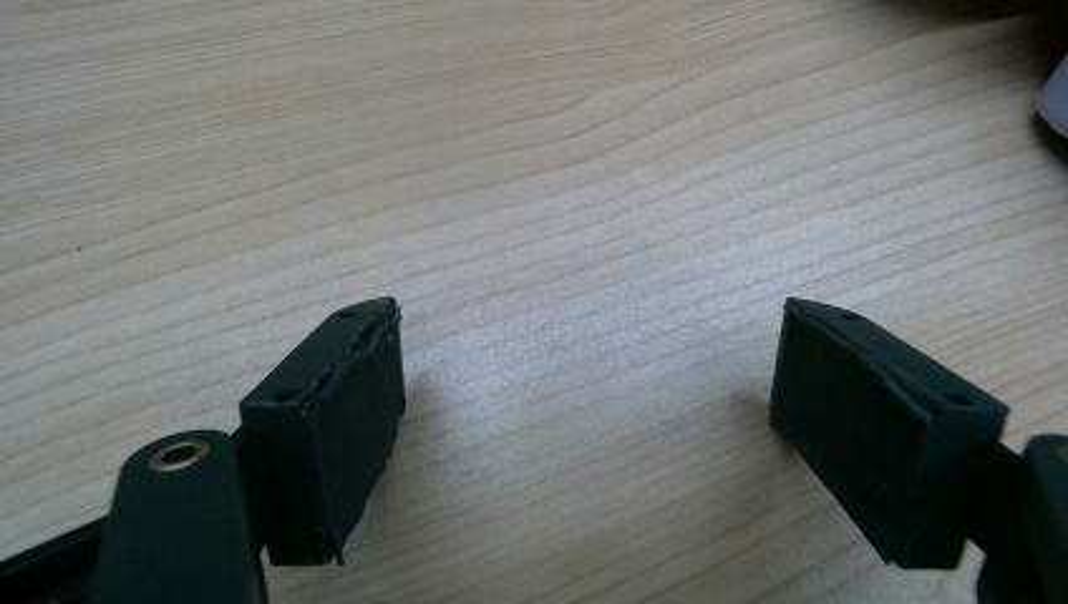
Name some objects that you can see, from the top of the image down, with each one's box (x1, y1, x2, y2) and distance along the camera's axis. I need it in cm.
1. dark object: [771, 299, 1068, 604]; 7.6 cm
2. dark object: [0, 299, 406, 604]; 6.1 cm

